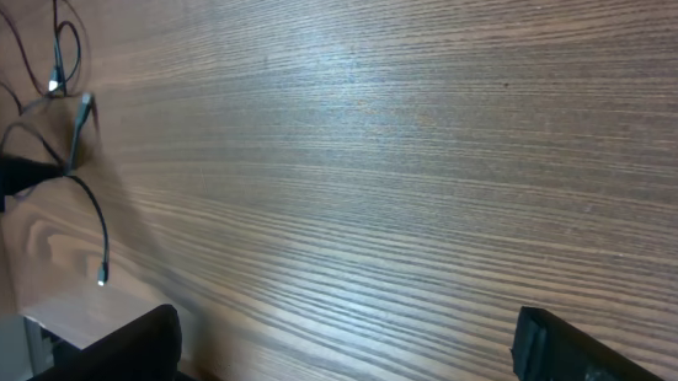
Operator: Tell me the distance from the camera to pixel (327, 64). No need to be exact.
Robot: About 0.31 m.
Operator: From this vantage point, how far off is pixel (409, 19)? No need to be exact.
Robot: About 0.26 m.
Operator: Kindly provide the distance between pixel (668, 347) and pixel (327, 64). No need to be exact.
Robot: About 0.28 m.
Operator: If you measured from the camera, would pixel (323, 342) or pixel (636, 161) be closer?
Robot: Pixel (636, 161).
Operator: Can you tell if pixel (668, 347) is more than 0.41 m away from the camera? (yes/no)
Robot: No.
Operator: Which one is farther, camera-wise: pixel (228, 175) or pixel (452, 240)?
Robot: Pixel (228, 175).
